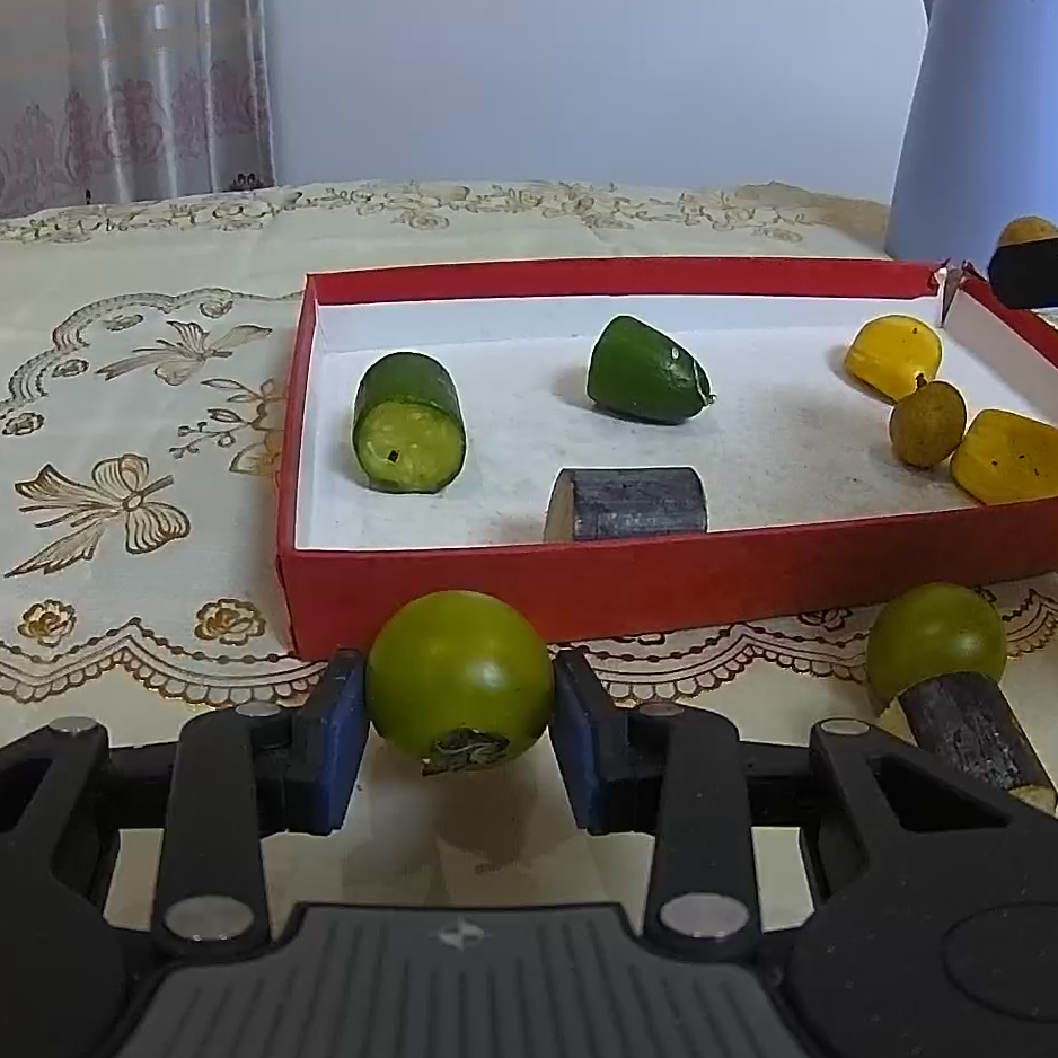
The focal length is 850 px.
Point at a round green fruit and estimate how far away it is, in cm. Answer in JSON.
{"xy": [461, 694], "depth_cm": 13.3}
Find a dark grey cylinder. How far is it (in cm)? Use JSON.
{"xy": [627, 504], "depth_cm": 19.7}
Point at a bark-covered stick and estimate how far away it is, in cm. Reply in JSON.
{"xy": [975, 739], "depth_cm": 13.5}
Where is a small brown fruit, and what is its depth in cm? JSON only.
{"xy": [926, 423], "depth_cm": 26.4}
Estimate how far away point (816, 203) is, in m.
0.610
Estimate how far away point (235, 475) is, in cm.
27.0
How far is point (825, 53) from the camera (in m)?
1.005
